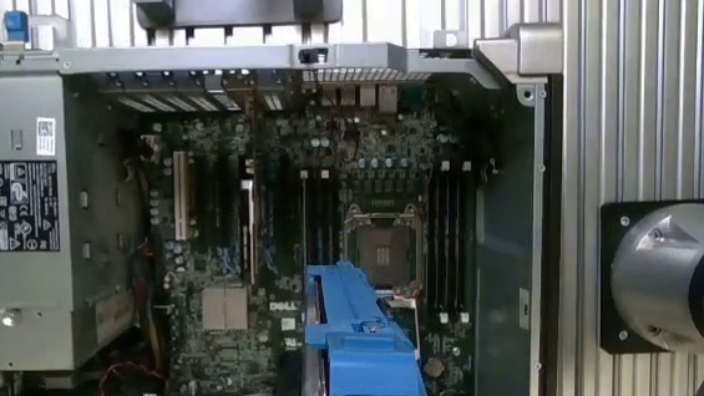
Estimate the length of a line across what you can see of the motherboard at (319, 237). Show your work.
True span ~ 32.1 cm
Opposite edges: (150, 240), (474, 235)
Span in the image = sqrt((474 - 150)**2 + (240 - 235)**2) = 324 px
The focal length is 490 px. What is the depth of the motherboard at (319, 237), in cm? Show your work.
Depth = focal length * true span / span in the image = 490 * 32.1 / 324 = 48.5 cm
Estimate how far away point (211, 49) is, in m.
0.33
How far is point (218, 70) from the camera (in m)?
0.33
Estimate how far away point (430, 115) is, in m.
0.48
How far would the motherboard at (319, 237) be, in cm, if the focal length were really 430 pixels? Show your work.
Depth = focal length * true span / span in the image = 430 * 32.1 / 324 = 42.6 cm
